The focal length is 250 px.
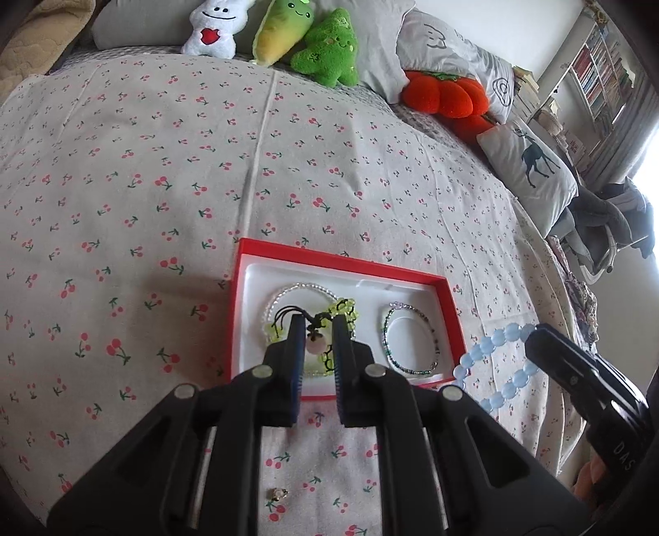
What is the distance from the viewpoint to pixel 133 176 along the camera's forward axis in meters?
0.182

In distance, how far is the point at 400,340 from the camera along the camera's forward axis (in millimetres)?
180

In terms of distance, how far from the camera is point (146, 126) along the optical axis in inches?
8.50

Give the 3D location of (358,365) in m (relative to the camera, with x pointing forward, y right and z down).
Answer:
(0.081, 0.014, 0.036)

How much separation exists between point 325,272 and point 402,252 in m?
0.132

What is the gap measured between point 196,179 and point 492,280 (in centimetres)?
42.9

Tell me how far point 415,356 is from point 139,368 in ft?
0.643

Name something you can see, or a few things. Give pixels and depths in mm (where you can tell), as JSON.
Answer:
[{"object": "dark bead bracelet", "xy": [412, 342]}, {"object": "blue bead bracelet", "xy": [494, 371]}, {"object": "clear bead bracelet", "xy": [288, 291]}, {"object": "red box", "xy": [342, 264], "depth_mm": 176}]

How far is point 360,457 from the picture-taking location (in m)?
0.147

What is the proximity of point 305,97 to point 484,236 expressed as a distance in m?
0.397

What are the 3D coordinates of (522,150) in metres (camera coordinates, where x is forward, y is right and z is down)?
(0.567, 0.661, -0.353)

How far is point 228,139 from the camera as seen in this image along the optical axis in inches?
10.24

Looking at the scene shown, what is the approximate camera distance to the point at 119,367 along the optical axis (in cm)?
11.2

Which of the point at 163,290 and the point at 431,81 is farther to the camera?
the point at 431,81

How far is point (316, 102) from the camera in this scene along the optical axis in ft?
1.064

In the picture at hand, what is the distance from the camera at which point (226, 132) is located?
26.0 centimetres

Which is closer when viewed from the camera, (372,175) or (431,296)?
(431,296)

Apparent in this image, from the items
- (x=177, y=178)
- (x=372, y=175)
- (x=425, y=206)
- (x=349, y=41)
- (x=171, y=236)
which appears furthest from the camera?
(x=349, y=41)
